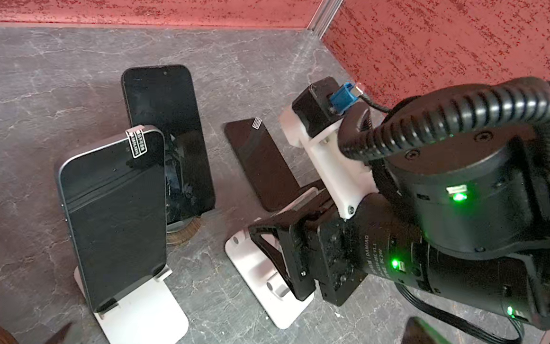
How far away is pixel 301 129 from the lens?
9.44 inches

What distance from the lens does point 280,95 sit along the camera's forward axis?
0.604m

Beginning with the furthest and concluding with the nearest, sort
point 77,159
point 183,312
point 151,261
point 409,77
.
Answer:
point 409,77 → point 183,312 → point 151,261 → point 77,159

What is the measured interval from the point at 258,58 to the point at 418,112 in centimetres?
55.4

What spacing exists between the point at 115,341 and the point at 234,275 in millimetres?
137

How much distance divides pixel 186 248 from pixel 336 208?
197 mm

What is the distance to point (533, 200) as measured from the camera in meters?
0.153

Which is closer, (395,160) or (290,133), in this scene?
(395,160)

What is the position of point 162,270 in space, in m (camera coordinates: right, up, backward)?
(-0.109, -0.088, -0.303)

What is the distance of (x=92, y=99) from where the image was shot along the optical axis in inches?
16.16

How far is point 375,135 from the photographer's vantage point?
5.37 inches

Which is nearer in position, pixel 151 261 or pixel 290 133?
pixel 290 133

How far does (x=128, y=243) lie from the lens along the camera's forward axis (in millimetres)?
241

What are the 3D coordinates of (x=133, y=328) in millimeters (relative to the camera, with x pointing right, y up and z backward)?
(-132, -135, -292)

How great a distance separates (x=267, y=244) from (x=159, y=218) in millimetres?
100

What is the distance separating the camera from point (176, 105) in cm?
31.5

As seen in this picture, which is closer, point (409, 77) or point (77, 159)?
point (77, 159)

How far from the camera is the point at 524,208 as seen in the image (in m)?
0.153

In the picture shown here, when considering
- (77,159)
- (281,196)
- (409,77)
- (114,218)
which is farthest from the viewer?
(409,77)

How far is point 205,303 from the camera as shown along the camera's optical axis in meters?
0.340

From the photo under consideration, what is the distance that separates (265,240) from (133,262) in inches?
4.56

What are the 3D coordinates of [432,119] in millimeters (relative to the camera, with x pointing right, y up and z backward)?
(56, 18, -121)

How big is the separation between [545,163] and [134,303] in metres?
0.317
